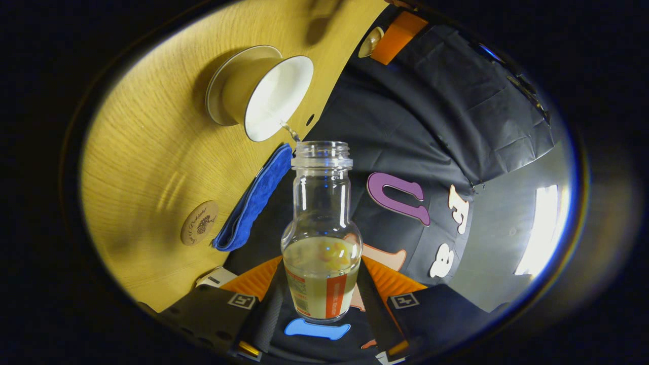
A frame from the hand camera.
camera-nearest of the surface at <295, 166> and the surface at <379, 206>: The surface at <295, 166>.
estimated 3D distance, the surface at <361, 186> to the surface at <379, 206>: 12.0 cm.
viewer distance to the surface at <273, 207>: 55.3 cm.
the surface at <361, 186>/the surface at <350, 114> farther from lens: The surface at <350, 114>.
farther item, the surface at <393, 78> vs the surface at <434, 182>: The surface at <434, 182>.
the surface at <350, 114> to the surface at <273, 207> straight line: 63.7 cm.
